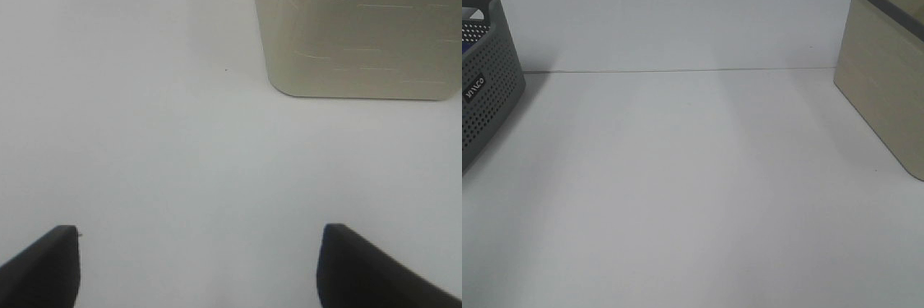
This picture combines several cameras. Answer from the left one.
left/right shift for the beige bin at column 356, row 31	Right 14.2 cm
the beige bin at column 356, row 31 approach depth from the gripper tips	26.8 cm
